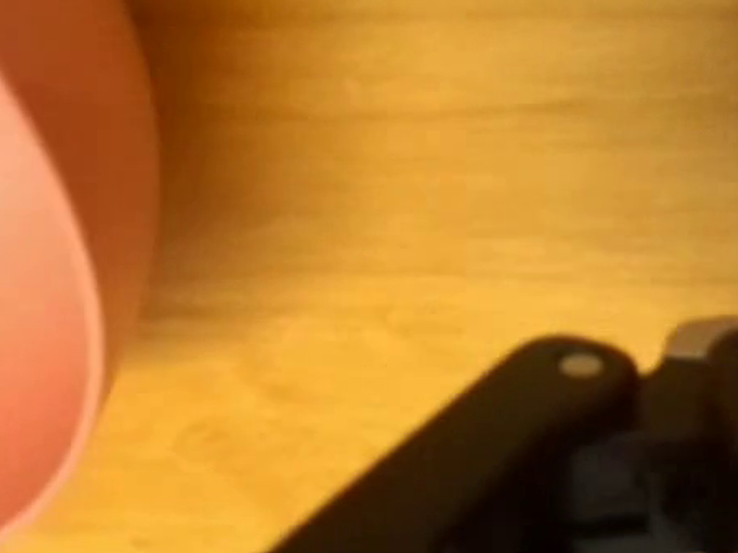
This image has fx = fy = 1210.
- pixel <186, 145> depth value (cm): 24
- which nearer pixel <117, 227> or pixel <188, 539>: pixel <117, 227>
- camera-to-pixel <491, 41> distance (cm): 21
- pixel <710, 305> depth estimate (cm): 23
